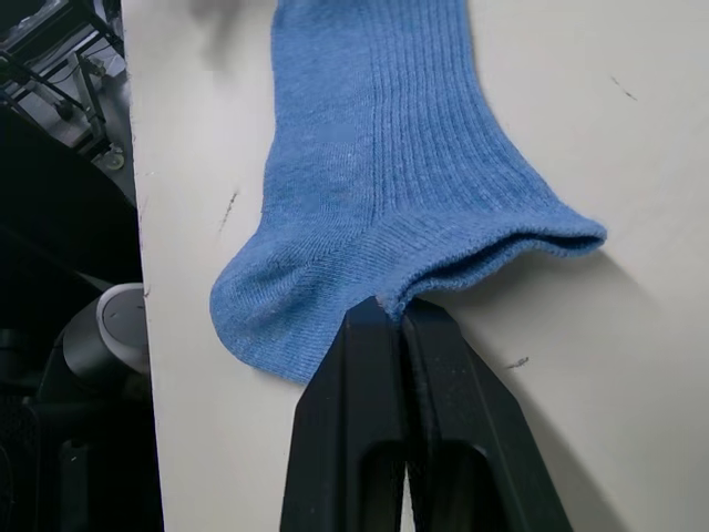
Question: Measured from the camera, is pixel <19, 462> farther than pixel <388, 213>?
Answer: Yep.

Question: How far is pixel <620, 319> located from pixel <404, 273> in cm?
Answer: The distance separating pixel <620, 319> and pixel <404, 273> is roughly 5.0 cm.

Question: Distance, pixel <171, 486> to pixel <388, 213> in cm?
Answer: distance from pixel <171, 486> to pixel <388, 213> is roughly 10.3 cm

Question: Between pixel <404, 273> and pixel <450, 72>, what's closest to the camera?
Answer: Of the two, pixel <404, 273> and pixel <450, 72>, the one nearest the camera is pixel <404, 273>.

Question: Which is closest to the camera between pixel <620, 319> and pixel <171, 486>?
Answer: In this photo, of pixel <620, 319> and pixel <171, 486>, the one closer to the camera is pixel <620, 319>.

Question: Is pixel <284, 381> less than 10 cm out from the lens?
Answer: Nope.

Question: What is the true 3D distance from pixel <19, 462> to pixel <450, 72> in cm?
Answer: Measured point to point, pixel <19, 462> and pixel <450, 72> are 26.9 cm apart.

